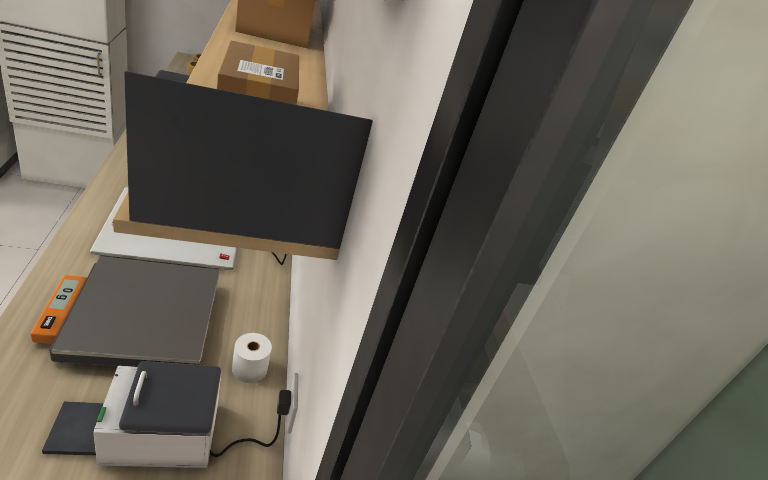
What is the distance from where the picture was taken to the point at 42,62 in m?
2.429

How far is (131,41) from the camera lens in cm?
275.2

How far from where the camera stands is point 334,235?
71.7 centimetres

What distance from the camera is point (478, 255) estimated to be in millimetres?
281

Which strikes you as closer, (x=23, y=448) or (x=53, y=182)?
(x=23, y=448)

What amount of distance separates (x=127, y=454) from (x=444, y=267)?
0.903 meters

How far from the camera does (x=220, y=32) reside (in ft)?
4.501

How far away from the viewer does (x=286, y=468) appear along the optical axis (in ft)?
3.293

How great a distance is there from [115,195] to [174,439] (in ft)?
3.209

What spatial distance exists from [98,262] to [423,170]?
1207 mm

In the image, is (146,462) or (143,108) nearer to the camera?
(143,108)

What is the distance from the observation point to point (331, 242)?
724 mm

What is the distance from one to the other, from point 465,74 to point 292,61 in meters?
0.797

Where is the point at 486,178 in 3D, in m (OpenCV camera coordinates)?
(0.057, -0.034, 0.283)

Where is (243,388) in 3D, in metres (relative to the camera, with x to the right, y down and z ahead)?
(-0.326, 0.344, 1.184)

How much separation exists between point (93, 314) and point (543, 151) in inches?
47.34

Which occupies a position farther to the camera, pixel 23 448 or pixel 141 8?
pixel 141 8

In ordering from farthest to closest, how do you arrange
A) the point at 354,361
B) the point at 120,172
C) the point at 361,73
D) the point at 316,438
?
the point at 120,172
the point at 361,73
the point at 316,438
the point at 354,361

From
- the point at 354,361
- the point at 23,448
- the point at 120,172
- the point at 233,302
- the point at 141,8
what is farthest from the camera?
the point at 141,8

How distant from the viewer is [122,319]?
1.177m

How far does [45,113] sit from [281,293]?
2.067 metres

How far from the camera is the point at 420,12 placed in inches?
18.58

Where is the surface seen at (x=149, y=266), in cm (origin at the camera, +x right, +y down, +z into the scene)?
(-61.3, 6.9, 133.4)
